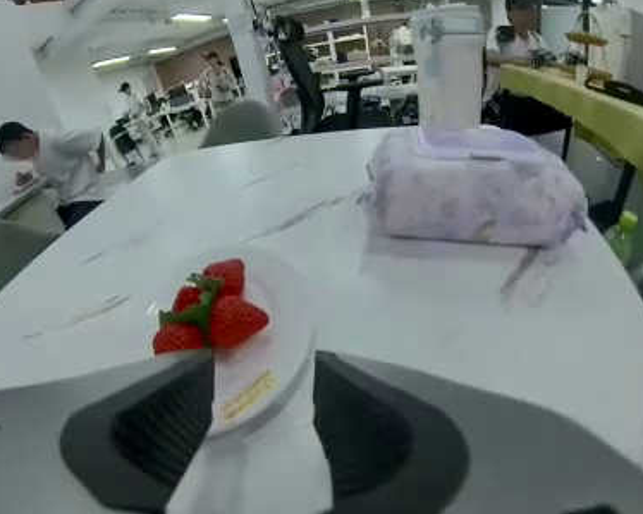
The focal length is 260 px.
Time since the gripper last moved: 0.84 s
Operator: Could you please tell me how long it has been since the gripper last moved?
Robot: 0.84 s
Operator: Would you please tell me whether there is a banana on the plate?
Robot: No, there is no banana on the plate.
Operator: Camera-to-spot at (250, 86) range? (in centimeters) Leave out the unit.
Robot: 242.3
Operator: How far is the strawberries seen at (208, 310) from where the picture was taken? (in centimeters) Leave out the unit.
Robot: 14.7
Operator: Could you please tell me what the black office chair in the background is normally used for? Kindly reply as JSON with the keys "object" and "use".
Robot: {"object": "office chair", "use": "sitting on, usually while working at a desk"}
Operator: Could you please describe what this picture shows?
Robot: A gripper is held over a white marbled table with red strawberries on a plate and a pale purple soft packet, with people and furniture in a workspace behind.
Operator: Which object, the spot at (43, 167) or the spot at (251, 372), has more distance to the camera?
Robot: spot at (43, 167)
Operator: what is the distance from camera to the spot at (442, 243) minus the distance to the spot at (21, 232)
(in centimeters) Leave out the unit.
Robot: -23.0
